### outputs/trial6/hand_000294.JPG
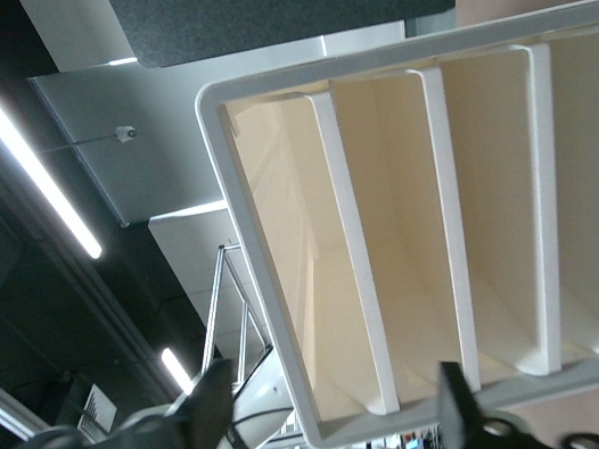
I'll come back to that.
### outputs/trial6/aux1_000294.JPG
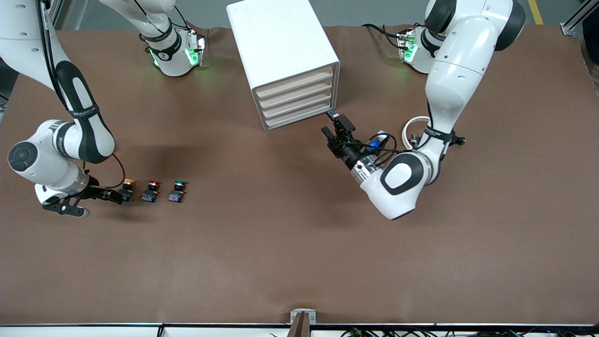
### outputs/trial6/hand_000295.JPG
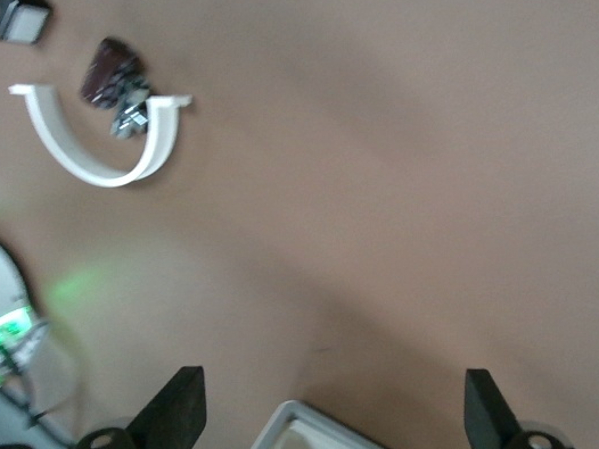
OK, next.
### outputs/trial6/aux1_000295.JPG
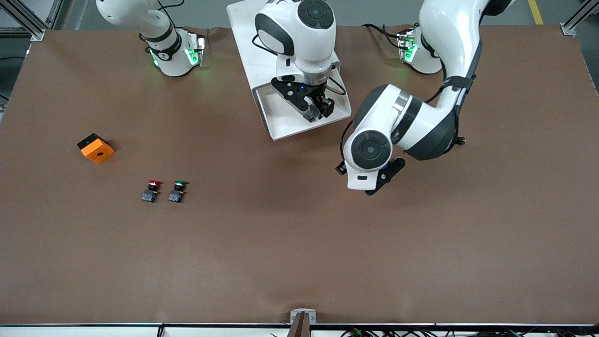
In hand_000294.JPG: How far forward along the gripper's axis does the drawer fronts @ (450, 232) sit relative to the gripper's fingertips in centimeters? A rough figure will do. 14 cm or so.
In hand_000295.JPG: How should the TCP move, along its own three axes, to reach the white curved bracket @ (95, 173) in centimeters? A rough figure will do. Move 26 cm left, 9 cm up and 29 cm forward.
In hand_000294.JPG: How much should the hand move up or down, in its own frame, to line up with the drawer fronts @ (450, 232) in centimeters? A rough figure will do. Target offset 5 cm up.
